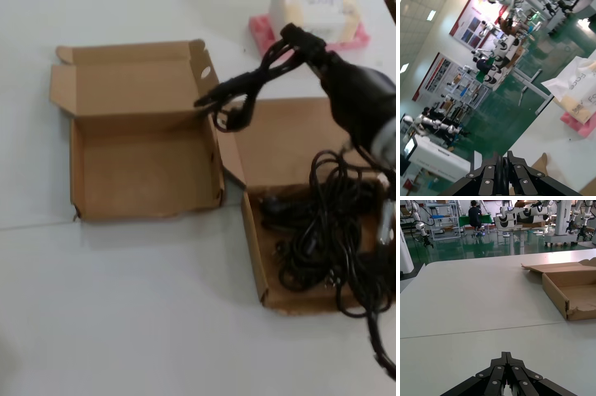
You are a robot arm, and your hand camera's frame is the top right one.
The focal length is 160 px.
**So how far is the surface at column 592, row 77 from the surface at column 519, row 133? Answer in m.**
2.19 m.

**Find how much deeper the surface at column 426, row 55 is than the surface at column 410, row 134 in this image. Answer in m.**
3.98 m.

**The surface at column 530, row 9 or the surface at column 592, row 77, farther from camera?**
The surface at column 530, row 9.

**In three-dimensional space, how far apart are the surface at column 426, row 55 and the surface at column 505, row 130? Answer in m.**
5.17 m.

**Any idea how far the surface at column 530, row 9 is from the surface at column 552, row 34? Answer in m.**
1.32 m.

